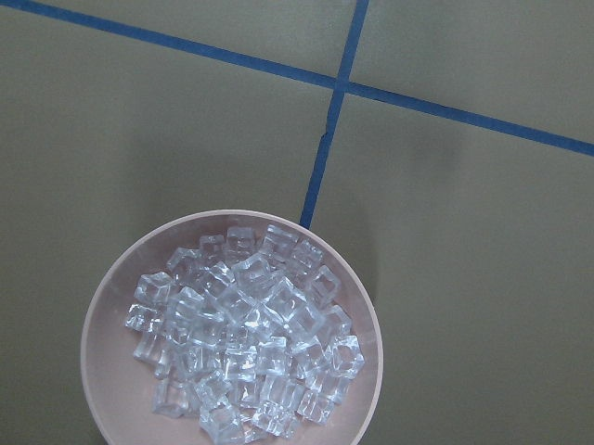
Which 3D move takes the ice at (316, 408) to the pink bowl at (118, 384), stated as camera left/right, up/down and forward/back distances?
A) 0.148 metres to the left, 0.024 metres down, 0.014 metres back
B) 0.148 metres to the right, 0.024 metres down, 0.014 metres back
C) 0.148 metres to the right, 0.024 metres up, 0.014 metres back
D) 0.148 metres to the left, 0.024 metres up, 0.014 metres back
D) 0.148 metres to the left, 0.024 metres up, 0.014 metres back

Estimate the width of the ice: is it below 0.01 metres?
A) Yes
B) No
B) No

